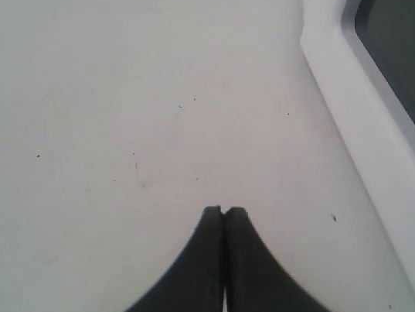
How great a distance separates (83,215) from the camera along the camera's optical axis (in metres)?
0.254

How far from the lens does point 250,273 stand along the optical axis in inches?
3.17

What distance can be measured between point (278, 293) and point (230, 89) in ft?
0.884

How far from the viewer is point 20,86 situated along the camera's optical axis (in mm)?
324

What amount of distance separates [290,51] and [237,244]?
1.011 ft

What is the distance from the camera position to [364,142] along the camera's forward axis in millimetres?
251

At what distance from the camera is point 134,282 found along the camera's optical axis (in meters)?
0.229

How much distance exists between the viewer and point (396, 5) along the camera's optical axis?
227 mm

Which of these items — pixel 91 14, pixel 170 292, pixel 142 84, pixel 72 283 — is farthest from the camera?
pixel 91 14

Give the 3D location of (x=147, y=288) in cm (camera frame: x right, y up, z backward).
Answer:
(-3.5, -7.6, -22.8)

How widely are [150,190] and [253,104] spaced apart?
116 mm

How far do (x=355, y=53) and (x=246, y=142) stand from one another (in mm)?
100

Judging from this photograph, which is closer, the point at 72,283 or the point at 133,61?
the point at 72,283

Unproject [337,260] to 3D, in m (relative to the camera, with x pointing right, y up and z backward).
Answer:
(0.081, -0.064, -0.239)

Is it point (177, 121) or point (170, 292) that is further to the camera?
point (177, 121)

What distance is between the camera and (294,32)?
385mm

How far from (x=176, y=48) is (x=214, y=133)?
111 millimetres

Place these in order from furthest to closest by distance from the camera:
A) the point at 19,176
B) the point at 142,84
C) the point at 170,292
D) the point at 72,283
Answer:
the point at 142,84 → the point at 19,176 → the point at 72,283 → the point at 170,292

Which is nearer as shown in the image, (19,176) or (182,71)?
(19,176)

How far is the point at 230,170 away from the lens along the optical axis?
0.913 ft

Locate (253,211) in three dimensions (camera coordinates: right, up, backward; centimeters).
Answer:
(3.1, -3.7, -25.9)

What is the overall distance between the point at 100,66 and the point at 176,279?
0.297 meters

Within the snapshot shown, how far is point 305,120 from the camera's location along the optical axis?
309 millimetres
